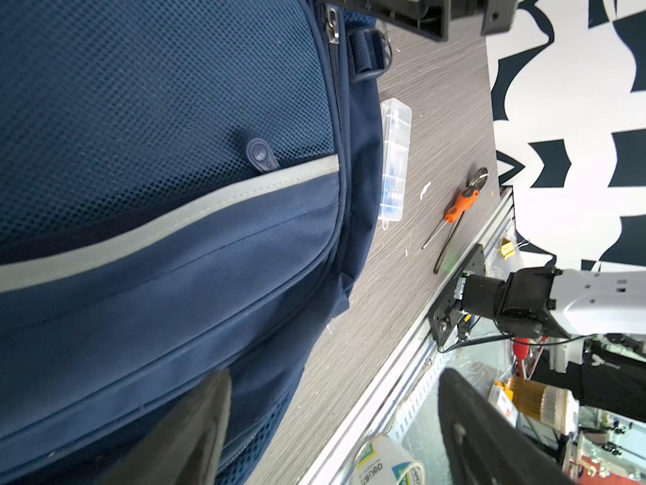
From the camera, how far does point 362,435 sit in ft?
1.109

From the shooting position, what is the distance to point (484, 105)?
497mm

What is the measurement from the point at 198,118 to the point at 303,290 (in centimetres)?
11.2

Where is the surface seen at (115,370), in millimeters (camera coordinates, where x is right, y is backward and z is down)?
(-87, -117, 50)

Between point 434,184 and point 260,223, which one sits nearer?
point 260,223

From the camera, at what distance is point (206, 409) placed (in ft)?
0.267

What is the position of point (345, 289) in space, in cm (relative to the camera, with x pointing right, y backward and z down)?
(1.8, -20.9, 3.3)

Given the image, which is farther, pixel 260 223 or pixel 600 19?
pixel 600 19

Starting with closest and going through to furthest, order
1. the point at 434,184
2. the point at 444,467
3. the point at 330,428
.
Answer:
1. the point at 330,428
2. the point at 434,184
3. the point at 444,467

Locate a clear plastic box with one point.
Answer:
(394, 164)

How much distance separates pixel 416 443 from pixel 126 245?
1.580ft

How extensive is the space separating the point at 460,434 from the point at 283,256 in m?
0.112

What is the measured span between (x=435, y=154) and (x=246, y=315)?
36.0 cm

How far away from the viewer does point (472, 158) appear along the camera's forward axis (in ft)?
1.579

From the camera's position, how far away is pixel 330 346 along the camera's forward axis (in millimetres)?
290

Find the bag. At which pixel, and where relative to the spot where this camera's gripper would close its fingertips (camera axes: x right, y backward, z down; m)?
(143, 273), offset (-0.078, -0.022, -0.035)

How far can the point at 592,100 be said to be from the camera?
0.464 m

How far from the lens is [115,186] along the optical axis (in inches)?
4.24

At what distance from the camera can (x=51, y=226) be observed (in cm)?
9.8
